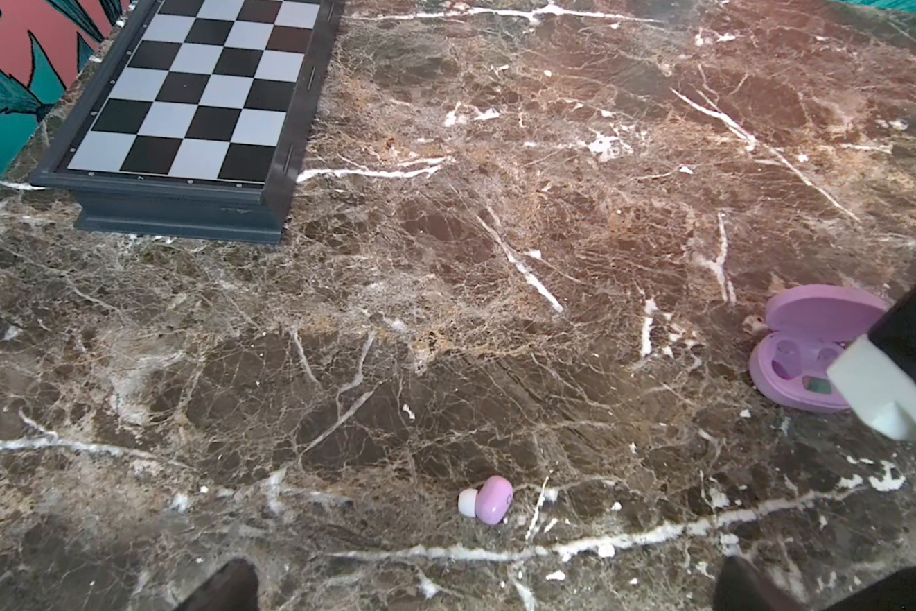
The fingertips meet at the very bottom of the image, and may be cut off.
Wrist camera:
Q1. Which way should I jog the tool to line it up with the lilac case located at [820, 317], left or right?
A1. right

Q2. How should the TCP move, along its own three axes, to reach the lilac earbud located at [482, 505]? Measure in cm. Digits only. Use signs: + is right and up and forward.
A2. [0.3, -8.8, 10.0]

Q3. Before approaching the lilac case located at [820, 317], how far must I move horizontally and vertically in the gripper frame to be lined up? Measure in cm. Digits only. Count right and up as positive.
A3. [19.0, -2.8]

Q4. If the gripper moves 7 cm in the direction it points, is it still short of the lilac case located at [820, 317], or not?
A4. Yes.

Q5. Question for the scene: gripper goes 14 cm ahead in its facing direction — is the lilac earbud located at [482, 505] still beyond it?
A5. No.

